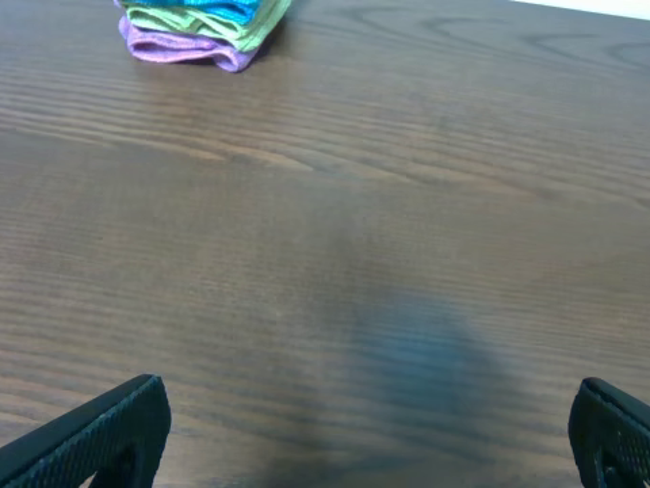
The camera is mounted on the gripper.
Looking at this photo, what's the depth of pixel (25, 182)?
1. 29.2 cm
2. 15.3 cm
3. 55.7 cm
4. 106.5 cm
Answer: 1. 29.2 cm
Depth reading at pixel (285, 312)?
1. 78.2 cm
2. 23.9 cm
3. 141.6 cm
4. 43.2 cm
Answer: 2. 23.9 cm
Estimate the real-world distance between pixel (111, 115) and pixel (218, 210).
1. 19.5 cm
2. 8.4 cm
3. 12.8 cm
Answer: 3. 12.8 cm
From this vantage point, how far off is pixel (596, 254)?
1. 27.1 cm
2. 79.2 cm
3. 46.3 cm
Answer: 1. 27.1 cm
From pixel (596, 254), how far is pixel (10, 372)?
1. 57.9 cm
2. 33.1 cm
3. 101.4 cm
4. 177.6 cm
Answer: 2. 33.1 cm
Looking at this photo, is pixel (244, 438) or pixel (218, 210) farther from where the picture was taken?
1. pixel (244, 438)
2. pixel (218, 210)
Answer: 2. pixel (218, 210)
